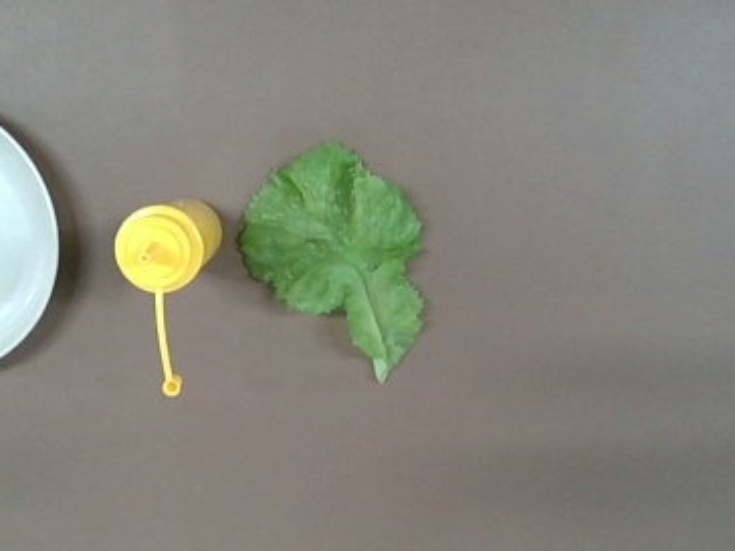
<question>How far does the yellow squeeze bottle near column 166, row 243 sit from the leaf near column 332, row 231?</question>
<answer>approx 0.164 meters</answer>
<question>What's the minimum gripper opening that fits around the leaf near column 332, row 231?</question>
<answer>Maybe 0.141 meters.</answer>
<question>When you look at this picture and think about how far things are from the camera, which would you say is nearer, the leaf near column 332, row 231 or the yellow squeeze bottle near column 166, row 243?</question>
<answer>Closer: the yellow squeeze bottle</answer>
